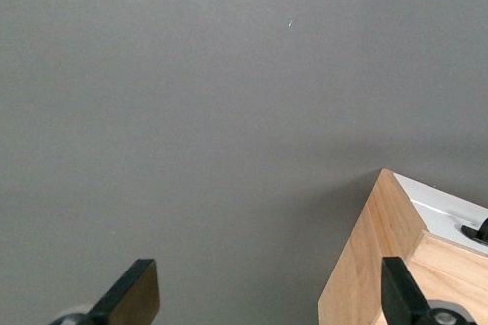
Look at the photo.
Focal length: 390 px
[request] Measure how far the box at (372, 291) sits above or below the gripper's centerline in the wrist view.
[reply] 139 millimetres down
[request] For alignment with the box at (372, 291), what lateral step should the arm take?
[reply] 99 millimetres to the right
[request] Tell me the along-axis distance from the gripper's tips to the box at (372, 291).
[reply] 265 millimetres
